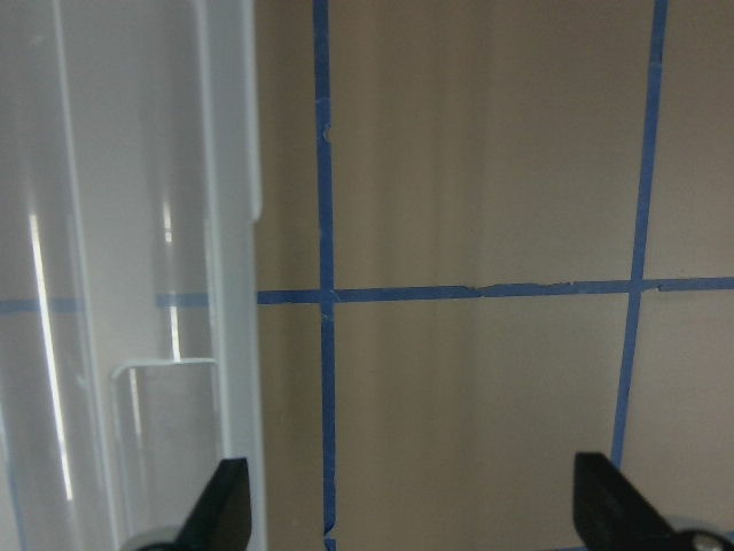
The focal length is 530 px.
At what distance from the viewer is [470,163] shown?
370 mm

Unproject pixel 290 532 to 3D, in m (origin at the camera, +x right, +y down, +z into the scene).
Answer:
(-0.062, 0.203, 0.424)

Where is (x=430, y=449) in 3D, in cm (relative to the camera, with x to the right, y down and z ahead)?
(4.9, 13.6, 41.9)

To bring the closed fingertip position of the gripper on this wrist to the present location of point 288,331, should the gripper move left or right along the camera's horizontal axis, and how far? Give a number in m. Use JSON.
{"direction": "left", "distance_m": 0.070}

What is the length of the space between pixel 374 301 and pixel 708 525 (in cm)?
36.6

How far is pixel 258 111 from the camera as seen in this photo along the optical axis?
34.8cm

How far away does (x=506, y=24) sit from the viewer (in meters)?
0.351

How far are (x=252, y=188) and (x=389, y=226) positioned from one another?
0.318ft

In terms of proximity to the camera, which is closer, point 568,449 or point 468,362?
point 468,362

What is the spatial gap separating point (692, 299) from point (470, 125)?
22.4 centimetres

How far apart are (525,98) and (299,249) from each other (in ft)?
0.612

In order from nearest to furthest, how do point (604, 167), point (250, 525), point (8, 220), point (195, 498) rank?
point (250, 525) → point (8, 220) → point (604, 167) → point (195, 498)

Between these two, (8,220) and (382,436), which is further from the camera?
(382,436)

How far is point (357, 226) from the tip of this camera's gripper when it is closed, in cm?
23.2

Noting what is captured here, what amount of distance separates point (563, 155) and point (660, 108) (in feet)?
0.249

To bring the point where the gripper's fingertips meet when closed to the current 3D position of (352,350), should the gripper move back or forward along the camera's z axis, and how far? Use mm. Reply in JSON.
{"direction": "forward", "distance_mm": 233}

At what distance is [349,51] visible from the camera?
13.57 inches

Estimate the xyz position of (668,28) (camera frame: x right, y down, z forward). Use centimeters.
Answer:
(20.5, -17.0, 36.2)

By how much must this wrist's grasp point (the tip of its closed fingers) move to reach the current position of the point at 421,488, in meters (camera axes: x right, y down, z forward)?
(0.030, 0.111, 0.266)

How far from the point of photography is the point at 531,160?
374mm

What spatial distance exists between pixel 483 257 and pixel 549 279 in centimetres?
5.5

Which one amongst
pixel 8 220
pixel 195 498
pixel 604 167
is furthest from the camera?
pixel 195 498

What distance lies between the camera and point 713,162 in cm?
38.9

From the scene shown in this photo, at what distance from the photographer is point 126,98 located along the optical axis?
1.105 ft

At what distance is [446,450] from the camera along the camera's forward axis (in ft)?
1.382

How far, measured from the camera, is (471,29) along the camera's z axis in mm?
349
